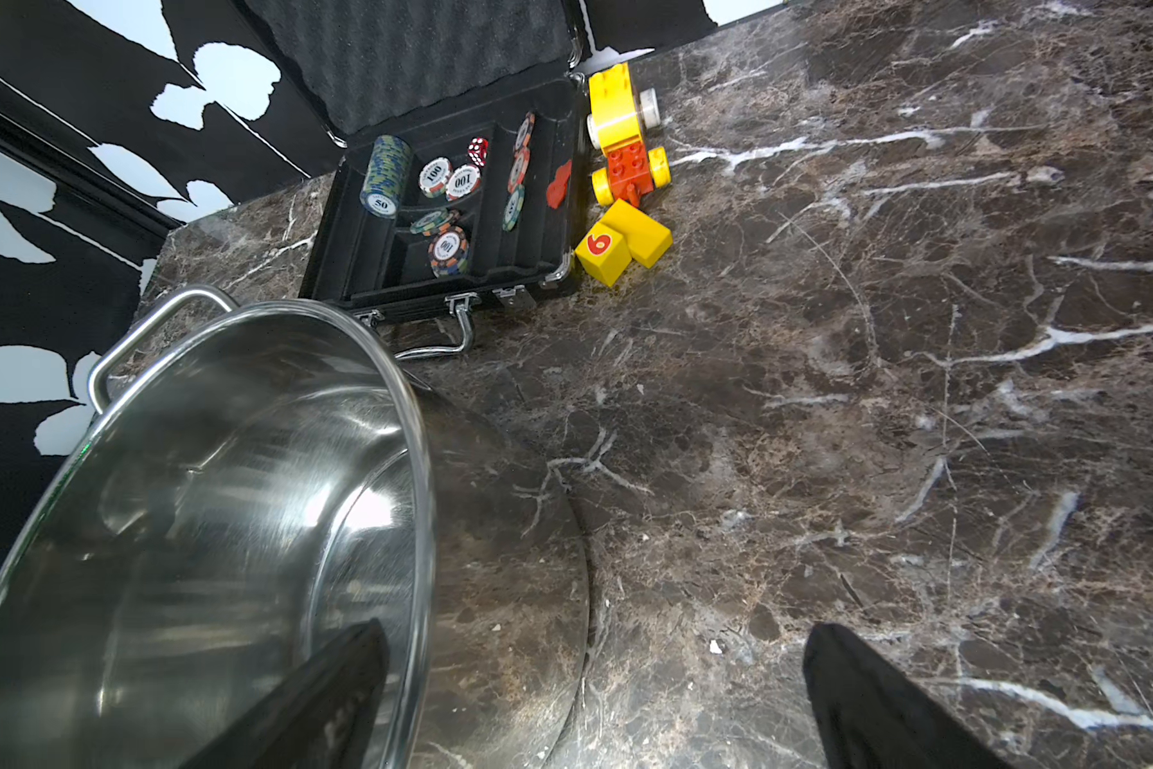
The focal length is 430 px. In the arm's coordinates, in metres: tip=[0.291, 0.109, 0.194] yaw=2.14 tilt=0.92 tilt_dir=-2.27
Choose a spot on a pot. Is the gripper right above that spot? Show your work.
Pot: pixel (281, 497)
Spot straight below the gripper: (706, 610)
Offset right in the picture ≈ -0.276 m
Offset up in the picture ≈ 0.063 m
Picture right, in the arm's axes = (cos(yaw), sin(yaw)) = (cos(2.14), sin(2.14)) = (-0.539, 0.842)
Picture up, in the arm's axes = (-sin(yaw), cos(yaw)) = (-0.842, -0.539)
Move = offset right · picture right + offset up · picture up = -0.276 · (-0.539, 0.842) + 0.063 · (-0.842, -0.539) = (0.096, -0.266) m
Target = tip + move = (0.291, 0.109) + (0.096, -0.266) = (0.387, -0.157) m
Length of the move = √(0.096² + (-0.266)²) = 0.283 m
Lined up (within 0.02 m)? 0.283 ≥ 0.02, so no
